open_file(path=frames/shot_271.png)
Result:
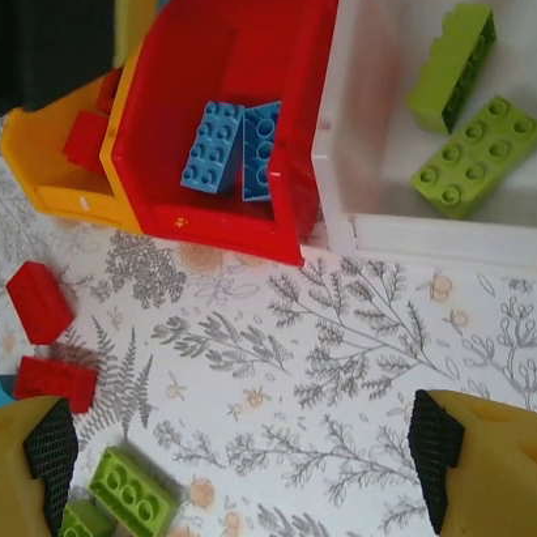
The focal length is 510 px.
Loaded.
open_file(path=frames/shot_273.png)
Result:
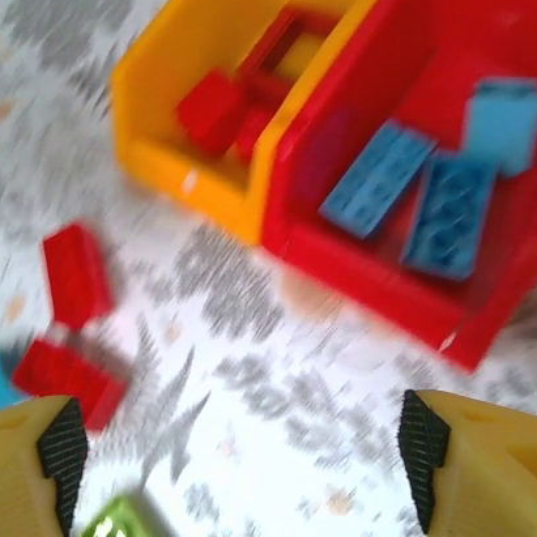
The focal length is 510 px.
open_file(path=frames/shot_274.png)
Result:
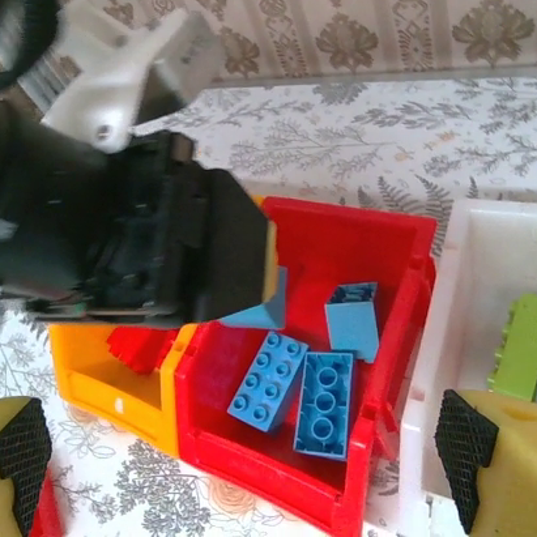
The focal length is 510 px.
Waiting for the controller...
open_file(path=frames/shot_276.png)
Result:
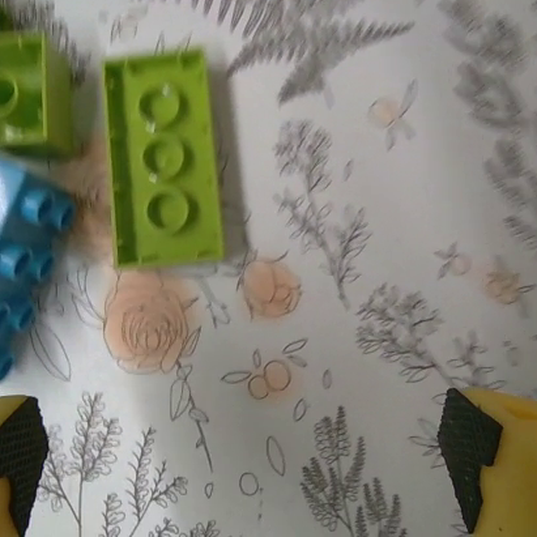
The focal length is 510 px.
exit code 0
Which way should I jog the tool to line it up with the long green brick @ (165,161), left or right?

Confirmed: left.

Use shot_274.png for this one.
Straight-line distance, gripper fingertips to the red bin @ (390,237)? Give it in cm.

The gap is 25.2 centimetres.

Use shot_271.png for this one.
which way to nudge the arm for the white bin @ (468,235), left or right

Easy: right.

